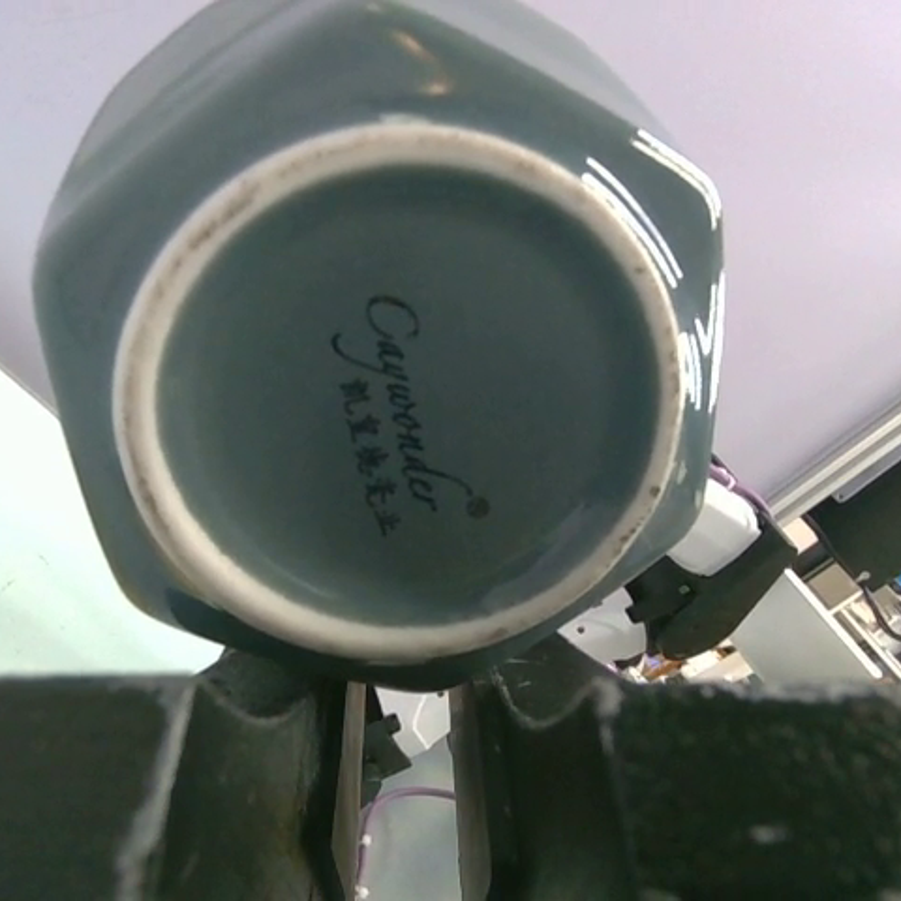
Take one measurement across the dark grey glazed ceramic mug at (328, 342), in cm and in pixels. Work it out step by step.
True size ≈ 6.6 cm
Opposite edges: (45, 342), (717, 342)
Size in the image = 717 - 45 = 672 px
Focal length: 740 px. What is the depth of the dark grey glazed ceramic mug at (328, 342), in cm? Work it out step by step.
Depth = focal length · true size / size in the image = 740 · 6.6 / 672 = 7.3 cm
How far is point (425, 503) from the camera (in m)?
0.075
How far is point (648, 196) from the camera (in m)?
0.069
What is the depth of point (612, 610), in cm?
53.3
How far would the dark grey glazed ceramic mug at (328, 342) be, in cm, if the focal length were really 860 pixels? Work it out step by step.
Depth = focal length · true size / size in the image = 860 · 6.6 / 672 = 8.4 cm
